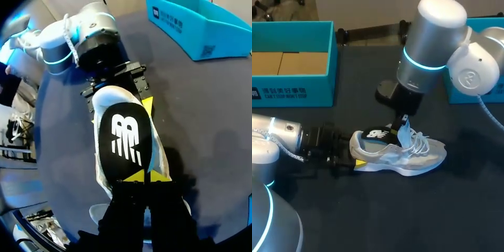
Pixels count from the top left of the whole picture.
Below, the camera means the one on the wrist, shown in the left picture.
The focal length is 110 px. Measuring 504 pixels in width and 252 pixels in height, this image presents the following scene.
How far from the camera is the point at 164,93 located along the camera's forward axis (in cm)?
22.7

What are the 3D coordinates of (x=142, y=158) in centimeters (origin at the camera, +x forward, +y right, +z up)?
(10.7, 1.5, -3.3)

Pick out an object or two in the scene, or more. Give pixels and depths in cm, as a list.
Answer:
- black insole (125, 138): 11.2 cm

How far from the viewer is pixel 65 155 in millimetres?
273

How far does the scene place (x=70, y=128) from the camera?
285 mm

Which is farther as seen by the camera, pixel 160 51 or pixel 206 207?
pixel 160 51

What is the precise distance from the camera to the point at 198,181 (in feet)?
0.542

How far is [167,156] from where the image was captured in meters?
0.198

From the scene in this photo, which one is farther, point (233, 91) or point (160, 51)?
point (160, 51)

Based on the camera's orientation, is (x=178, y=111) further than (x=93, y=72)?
Yes

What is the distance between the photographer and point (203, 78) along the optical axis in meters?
0.206

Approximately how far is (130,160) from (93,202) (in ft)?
0.697

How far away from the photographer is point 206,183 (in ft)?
0.518

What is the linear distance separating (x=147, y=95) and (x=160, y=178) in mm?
136

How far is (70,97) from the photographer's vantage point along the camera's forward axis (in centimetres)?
31.4

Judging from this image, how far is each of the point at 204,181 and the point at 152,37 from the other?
1.474 feet

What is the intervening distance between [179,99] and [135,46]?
23.7 cm

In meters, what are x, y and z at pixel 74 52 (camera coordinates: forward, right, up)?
(0.196, -0.129, 0.168)
